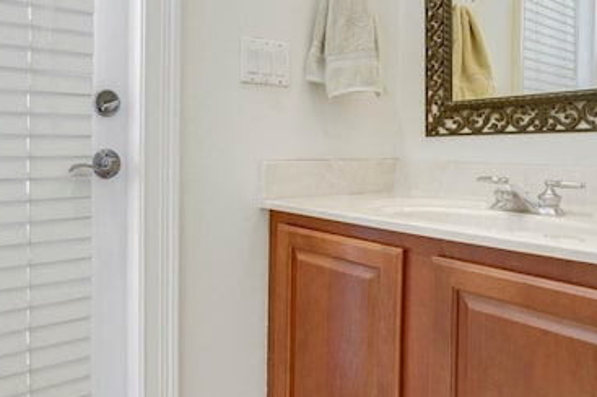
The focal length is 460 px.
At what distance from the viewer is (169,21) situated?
3.41ft

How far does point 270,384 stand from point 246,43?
0.93 meters

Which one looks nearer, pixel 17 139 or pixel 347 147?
pixel 17 139

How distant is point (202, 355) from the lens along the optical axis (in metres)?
1.21

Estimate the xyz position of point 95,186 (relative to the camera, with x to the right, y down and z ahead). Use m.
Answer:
(-0.48, -0.03, 1.03)

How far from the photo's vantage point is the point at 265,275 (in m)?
1.33

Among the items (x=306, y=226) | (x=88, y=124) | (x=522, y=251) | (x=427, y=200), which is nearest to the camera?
(x=522, y=251)

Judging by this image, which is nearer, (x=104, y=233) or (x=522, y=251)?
(x=522, y=251)

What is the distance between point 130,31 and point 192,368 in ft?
2.79

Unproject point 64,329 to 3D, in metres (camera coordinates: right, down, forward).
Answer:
(-0.53, 0.30, 1.01)

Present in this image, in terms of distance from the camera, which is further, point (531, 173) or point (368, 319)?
point (531, 173)

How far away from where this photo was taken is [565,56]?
4.24 ft

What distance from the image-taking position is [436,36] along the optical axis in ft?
4.94

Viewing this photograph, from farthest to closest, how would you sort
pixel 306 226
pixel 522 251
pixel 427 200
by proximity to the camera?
pixel 427 200 → pixel 306 226 → pixel 522 251

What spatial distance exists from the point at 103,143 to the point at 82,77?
16 cm

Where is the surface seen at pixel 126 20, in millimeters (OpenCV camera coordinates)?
(-412, -426, 1021)

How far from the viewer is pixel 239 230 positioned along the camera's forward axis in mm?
1263

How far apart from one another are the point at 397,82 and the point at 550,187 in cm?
59

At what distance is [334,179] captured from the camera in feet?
4.80

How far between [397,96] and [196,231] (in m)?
0.87

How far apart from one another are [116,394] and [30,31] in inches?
34.1

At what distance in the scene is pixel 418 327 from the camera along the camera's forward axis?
39.0 inches

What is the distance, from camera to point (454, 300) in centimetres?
93
